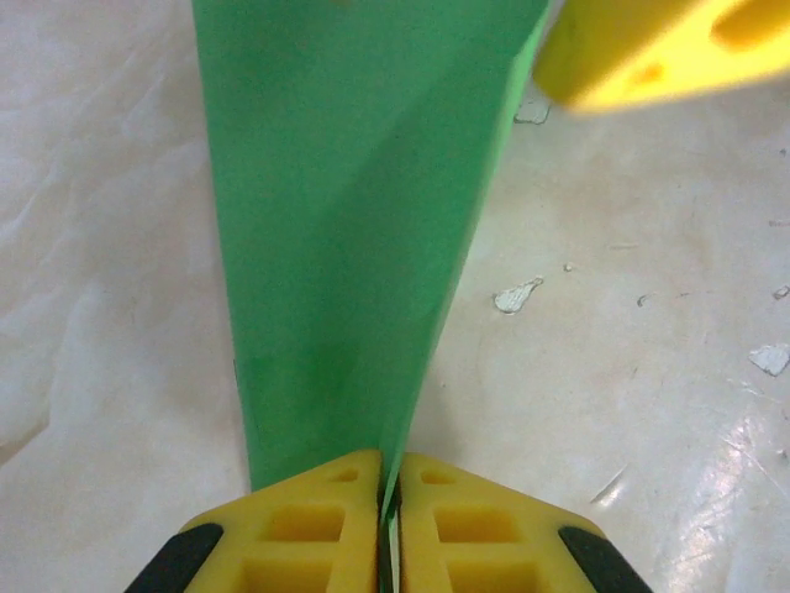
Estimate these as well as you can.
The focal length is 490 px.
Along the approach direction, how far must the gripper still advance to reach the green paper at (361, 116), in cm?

6.0 cm.

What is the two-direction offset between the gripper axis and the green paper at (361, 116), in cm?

0.8 cm left / 6.0 cm up.

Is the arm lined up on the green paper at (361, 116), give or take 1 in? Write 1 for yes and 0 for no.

0

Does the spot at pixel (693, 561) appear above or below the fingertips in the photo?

Below.

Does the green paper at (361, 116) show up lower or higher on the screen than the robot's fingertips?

Higher.

